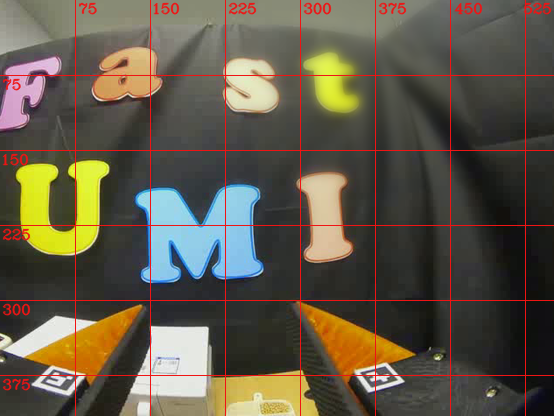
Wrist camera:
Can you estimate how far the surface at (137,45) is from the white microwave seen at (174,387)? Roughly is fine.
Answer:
My estimate is 111 cm.
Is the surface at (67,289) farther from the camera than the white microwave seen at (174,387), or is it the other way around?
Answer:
The farther one is the surface at (67,289).
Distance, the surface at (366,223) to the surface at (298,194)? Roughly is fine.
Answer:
The distance is about 25 cm.
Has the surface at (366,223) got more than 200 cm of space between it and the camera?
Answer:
No
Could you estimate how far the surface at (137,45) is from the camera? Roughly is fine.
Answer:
I'd say 74 cm.
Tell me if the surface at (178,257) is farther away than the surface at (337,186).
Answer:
No
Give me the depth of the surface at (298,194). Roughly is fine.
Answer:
The camera is 84 cm from the surface at (298,194).
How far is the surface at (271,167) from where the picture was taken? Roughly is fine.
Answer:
Roughly 83 cm from the viewpoint.
